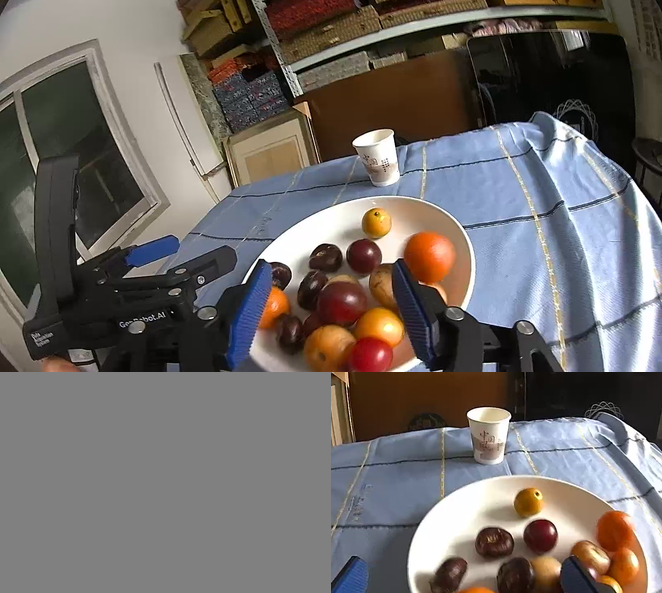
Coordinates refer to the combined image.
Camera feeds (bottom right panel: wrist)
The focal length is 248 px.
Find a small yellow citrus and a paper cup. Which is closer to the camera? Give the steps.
Small yellow citrus: at (528, 501), depth ≈ 29.1 cm
Paper cup: at (488, 435), depth ≈ 38.9 cm
Comparison: 29.1 < 38.9
Answer: small yellow citrus
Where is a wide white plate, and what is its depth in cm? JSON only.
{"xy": [467, 500], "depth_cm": 31.1}
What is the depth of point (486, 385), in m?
1.134
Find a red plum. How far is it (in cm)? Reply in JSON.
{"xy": [540, 535], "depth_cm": 24.8}
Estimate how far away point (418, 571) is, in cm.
22.5
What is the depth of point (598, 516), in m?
0.284
